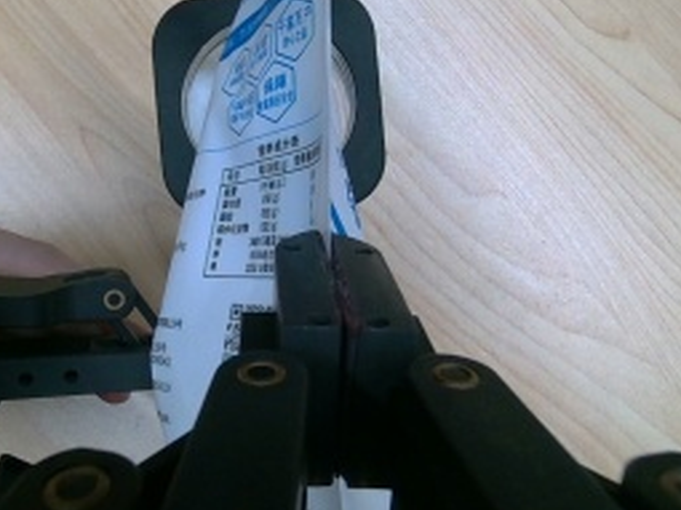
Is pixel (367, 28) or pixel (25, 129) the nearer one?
pixel (367, 28)
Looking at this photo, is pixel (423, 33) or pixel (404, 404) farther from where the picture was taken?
pixel (423, 33)
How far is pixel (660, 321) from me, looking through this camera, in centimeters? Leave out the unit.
29.7
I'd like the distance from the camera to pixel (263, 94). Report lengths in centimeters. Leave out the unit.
14.0
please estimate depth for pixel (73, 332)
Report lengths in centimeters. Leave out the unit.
14.4
